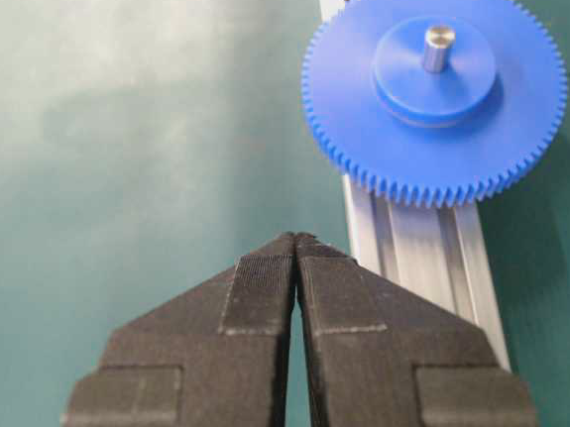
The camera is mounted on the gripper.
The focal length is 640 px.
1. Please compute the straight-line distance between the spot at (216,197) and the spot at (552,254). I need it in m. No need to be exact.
0.17 m
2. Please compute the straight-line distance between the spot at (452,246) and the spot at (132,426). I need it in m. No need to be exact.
0.25 m
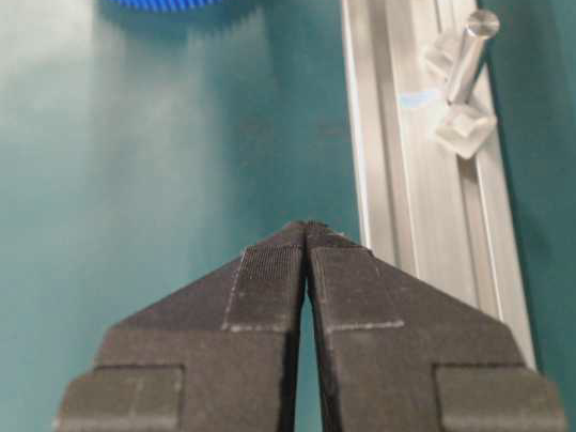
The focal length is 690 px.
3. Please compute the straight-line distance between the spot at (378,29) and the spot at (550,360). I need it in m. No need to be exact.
0.16 m
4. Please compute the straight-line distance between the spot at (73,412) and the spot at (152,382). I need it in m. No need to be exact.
0.01 m
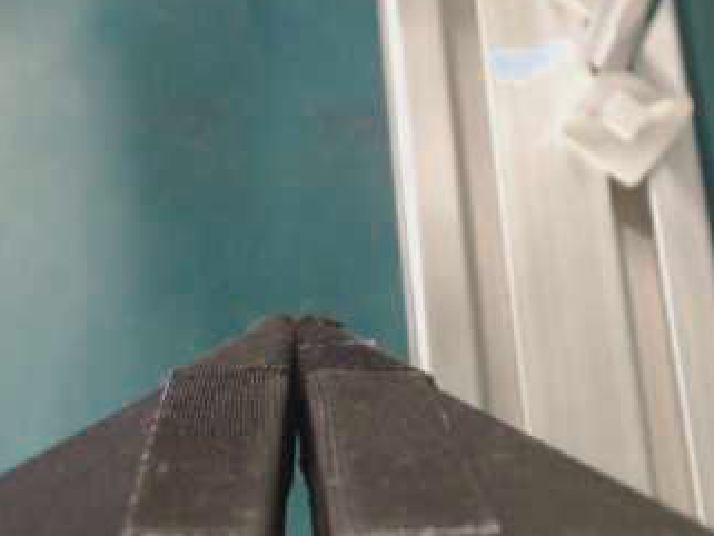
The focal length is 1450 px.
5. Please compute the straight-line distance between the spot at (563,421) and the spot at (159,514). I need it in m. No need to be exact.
0.19 m
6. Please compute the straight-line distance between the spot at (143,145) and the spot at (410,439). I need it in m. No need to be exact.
0.22 m
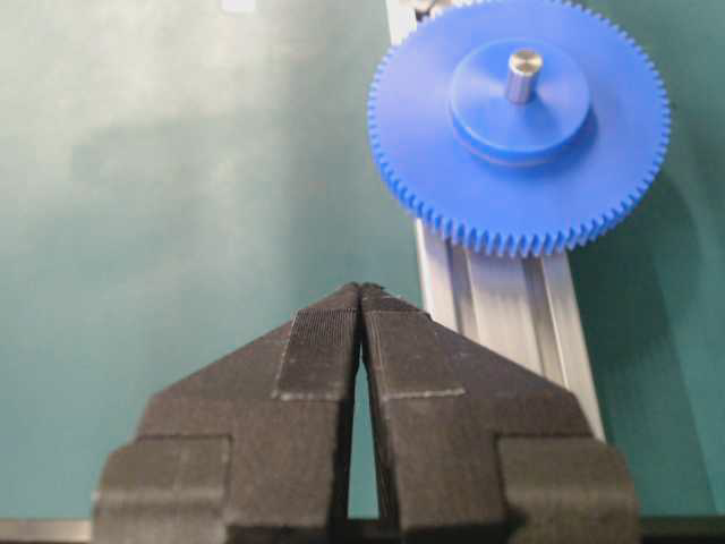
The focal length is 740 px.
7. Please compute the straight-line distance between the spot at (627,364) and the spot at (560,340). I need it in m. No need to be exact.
0.03 m
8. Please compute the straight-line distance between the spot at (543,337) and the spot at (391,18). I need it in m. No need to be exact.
0.17 m
